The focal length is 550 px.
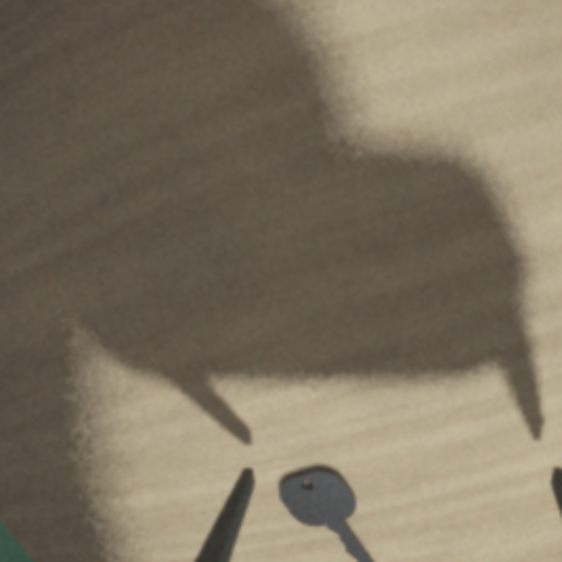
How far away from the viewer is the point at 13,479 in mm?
190

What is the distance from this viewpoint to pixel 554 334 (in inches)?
5.17

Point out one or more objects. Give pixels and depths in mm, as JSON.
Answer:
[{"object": "key", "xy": [326, 506], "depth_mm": 162}]

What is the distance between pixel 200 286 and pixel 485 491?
107 millimetres

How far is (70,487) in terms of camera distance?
0.606 feet

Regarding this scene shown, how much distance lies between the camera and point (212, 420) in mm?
160

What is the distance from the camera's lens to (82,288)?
15.2cm

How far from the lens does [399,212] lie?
128mm

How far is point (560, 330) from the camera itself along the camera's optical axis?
131mm

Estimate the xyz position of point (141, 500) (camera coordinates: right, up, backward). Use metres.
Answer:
(-0.052, -0.075, -0.179)

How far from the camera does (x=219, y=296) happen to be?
0.476ft

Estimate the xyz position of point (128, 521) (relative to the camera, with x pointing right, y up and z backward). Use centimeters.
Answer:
(-6.0, -8.6, -18.5)
